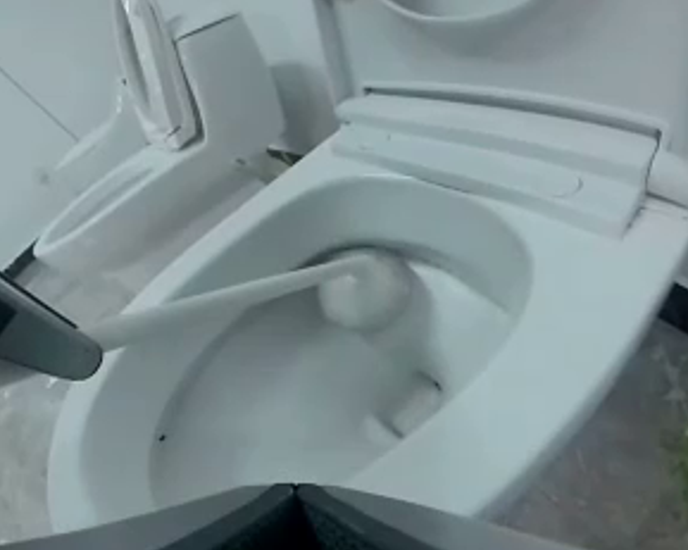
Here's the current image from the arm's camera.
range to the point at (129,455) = 10.0 inches
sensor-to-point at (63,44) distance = 64.5 inches
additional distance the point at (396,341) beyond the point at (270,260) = 3.0 inches
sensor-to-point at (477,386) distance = 7.1 inches
